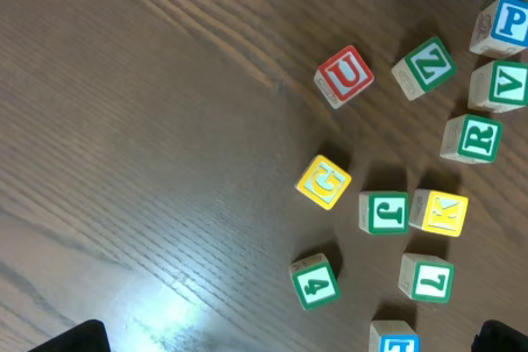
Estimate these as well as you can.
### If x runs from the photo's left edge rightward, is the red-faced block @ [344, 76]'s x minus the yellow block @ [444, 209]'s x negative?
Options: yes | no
yes

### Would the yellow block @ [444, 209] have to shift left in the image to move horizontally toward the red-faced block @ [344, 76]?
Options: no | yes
yes

